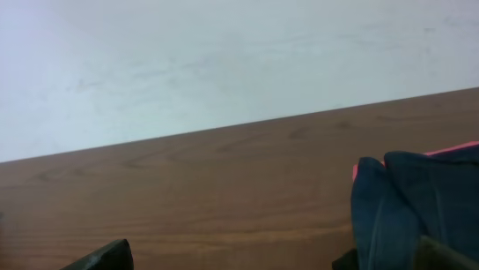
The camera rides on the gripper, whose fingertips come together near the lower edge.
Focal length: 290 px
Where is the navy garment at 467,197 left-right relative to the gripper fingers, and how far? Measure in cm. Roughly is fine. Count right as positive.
20

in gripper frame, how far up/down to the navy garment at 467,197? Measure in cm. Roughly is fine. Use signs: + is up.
-9

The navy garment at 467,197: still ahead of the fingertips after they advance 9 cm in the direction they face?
Yes.

